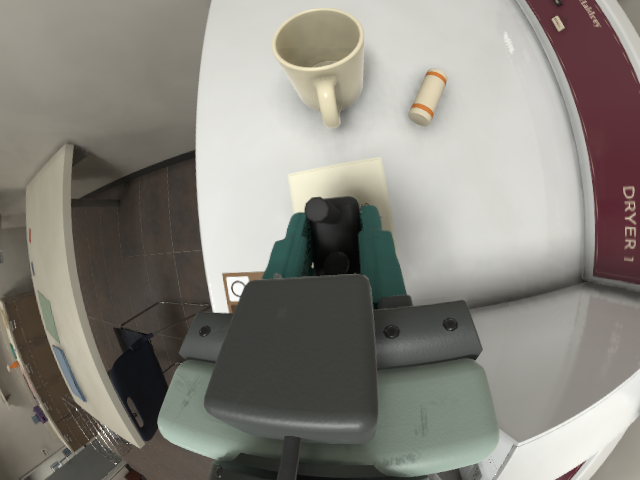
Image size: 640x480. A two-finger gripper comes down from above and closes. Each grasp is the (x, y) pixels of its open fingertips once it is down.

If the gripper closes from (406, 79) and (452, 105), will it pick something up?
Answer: Yes

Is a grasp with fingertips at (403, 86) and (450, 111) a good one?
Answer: Yes

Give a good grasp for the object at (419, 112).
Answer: [[408, 89], [445, 108]]

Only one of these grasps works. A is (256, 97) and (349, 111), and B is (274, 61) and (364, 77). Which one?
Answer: B

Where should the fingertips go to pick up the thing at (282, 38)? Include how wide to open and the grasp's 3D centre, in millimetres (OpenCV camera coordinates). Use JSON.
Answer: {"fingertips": [[277, 71], [371, 56]], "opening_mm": 90, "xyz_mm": [3, -165, 186]}

